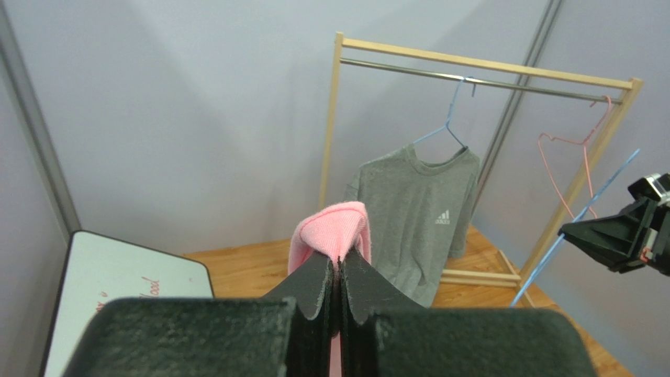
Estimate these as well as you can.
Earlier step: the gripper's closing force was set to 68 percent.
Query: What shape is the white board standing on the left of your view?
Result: Rectangular with rounded corners
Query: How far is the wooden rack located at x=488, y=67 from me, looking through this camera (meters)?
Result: 0.643
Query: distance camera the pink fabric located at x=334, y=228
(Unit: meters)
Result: 0.120
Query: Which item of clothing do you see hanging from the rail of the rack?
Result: A grey T-shirt
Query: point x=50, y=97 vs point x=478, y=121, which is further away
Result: point x=478, y=121
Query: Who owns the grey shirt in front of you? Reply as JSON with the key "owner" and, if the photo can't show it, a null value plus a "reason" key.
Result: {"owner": null, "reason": "The photo can't show who owns the shirt."}
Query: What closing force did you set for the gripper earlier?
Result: 68 percent
